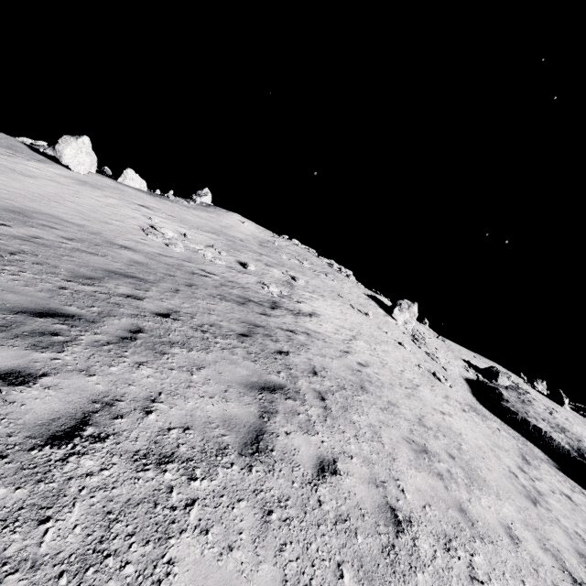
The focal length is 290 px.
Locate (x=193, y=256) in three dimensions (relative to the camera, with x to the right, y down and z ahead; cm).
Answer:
(-566, -206, 1670)

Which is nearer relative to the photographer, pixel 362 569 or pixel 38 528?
pixel 38 528

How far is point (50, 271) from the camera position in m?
6.59

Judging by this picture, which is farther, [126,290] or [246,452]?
[126,290]

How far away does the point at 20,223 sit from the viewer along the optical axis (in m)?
9.02

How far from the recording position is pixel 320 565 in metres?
2.85

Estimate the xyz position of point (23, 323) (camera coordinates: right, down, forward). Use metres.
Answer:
(-3.99, 0.45, 4.33)

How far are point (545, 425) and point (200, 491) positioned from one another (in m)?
29.2

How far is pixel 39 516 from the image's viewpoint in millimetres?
2168

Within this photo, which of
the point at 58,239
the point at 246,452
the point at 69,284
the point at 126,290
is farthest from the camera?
the point at 58,239

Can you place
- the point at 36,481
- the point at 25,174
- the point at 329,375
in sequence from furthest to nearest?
1. the point at 25,174
2. the point at 329,375
3. the point at 36,481

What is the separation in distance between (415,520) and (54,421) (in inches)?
187

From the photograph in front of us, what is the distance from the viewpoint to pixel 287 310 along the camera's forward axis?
15578 mm

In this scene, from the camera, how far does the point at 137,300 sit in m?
7.12

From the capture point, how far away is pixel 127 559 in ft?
7.13

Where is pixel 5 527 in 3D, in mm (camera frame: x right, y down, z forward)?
(-1985, 1619, 2020)

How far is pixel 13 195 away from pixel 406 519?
16.5 m

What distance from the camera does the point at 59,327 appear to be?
4621 mm

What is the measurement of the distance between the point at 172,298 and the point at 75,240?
15.3 ft

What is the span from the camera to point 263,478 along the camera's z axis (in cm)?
355

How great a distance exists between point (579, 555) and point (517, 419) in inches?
788

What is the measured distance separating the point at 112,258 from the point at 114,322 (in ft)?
18.0

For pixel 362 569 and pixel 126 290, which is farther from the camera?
pixel 126 290
